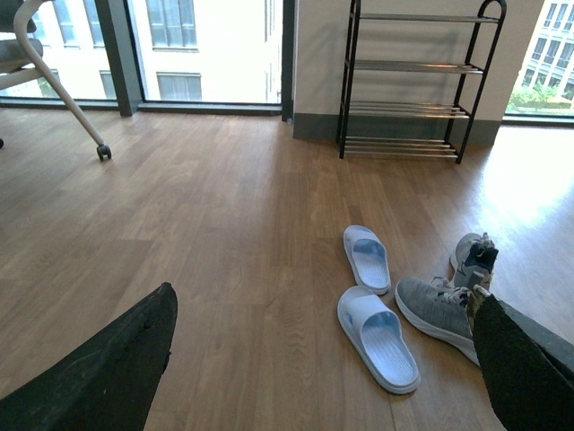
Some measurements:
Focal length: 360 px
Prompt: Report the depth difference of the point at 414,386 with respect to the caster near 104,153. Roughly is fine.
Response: about -0.8 meters

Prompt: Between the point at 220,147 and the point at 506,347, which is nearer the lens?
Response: the point at 506,347

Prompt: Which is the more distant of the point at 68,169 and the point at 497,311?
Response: the point at 68,169

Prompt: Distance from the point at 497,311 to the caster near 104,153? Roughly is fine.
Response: about 1.6 meters

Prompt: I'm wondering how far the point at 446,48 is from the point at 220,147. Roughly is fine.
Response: about 1.0 meters

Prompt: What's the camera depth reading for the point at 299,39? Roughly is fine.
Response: about 1.4 meters

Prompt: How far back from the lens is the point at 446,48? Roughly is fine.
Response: about 1.4 meters

